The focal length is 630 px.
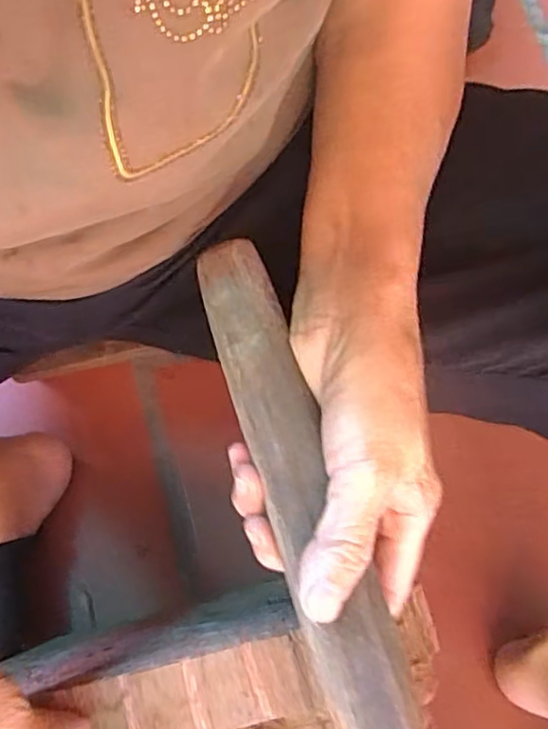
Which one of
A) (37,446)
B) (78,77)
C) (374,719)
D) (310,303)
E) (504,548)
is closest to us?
(78,77)

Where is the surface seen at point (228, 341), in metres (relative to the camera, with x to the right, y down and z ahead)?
(-0.022, -0.009, 0.286)

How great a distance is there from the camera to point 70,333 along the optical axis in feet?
1.307

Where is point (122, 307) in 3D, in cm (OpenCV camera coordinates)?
(-9.8, -3.5, 39.5)

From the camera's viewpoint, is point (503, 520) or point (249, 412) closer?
point (249, 412)

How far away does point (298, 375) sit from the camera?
28.1 centimetres

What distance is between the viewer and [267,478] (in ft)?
0.887

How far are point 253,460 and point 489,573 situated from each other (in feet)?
1.270

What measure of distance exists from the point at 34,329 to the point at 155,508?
242mm

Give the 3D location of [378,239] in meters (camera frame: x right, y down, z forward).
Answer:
(0.041, -0.051, 0.278)

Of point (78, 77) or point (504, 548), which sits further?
point (504, 548)

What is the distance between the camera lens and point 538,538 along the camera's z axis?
0.568 metres

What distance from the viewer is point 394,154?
0.294 m

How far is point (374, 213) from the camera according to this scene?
284mm

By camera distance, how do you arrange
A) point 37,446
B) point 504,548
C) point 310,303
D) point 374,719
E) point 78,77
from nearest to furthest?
1. point 78,77
2. point 374,719
3. point 310,303
4. point 37,446
5. point 504,548

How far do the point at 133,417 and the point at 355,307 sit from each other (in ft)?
1.210

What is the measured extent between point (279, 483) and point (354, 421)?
43 mm

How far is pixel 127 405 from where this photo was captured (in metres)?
0.588

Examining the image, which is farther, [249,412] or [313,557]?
[249,412]

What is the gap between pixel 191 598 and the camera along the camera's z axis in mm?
537

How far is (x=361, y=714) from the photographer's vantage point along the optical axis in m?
0.241

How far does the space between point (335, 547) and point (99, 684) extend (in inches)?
6.49
